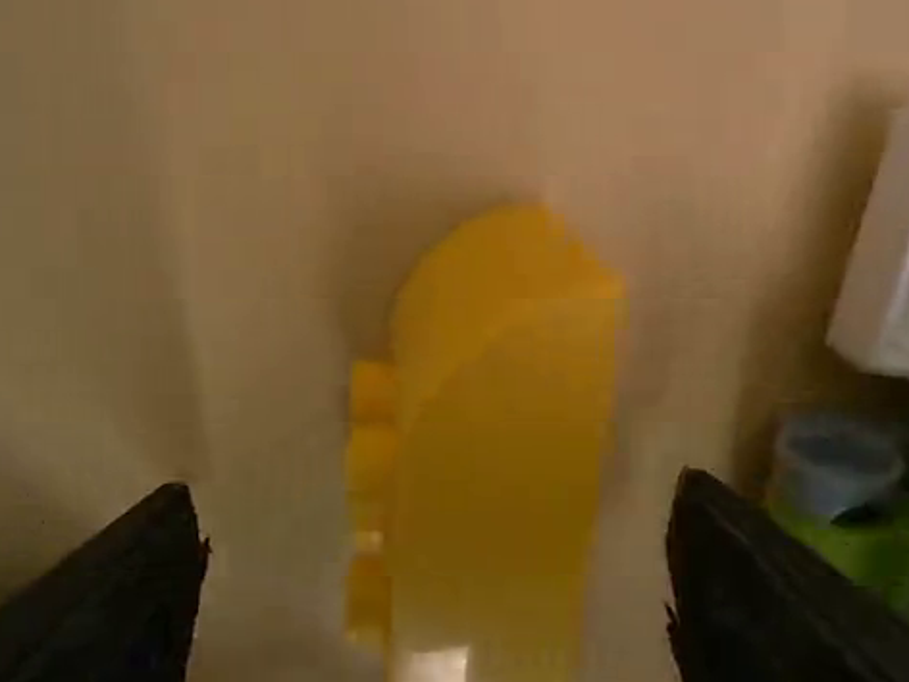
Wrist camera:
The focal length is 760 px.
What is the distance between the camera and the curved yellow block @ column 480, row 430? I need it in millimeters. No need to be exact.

70 millimeters

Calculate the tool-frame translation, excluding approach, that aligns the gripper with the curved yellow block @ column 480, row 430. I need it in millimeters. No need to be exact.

4 millimeters to the right and 27 millimeters up

